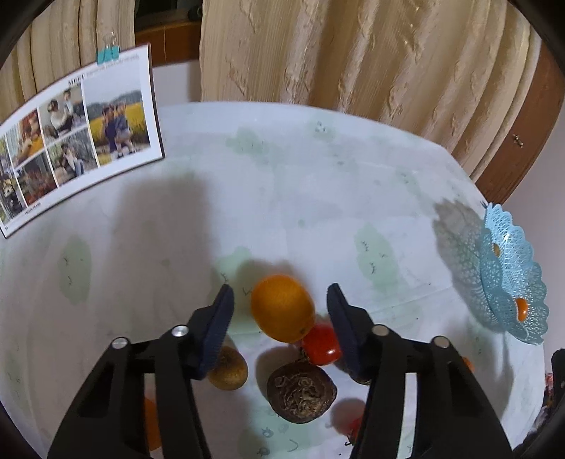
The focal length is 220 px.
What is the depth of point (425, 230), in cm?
21.6
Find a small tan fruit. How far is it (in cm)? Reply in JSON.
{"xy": [230, 371], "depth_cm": 10.0}
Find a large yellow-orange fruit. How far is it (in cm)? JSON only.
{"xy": [283, 311], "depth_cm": 11.1}
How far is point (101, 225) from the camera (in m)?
0.158
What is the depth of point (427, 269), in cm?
18.4
